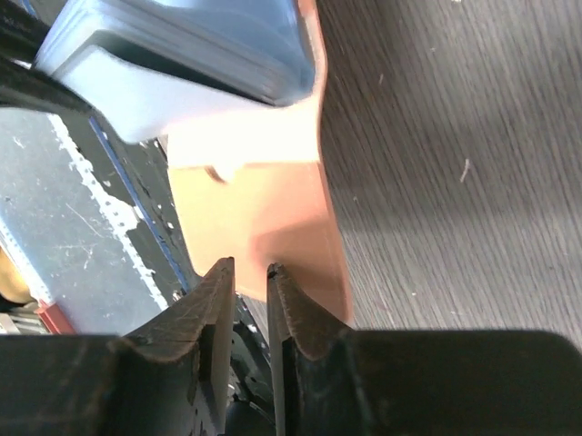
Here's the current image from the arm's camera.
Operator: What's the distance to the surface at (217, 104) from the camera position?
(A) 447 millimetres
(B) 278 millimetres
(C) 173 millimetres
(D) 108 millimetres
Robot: D
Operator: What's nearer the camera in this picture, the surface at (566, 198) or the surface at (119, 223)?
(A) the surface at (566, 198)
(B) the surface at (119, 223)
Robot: A
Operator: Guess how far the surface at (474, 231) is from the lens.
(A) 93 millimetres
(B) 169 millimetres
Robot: B
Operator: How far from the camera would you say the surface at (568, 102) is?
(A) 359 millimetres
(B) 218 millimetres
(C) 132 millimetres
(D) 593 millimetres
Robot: C
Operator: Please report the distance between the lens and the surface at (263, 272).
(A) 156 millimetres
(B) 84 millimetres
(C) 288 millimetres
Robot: A
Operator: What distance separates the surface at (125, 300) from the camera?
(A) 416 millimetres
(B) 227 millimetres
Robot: A
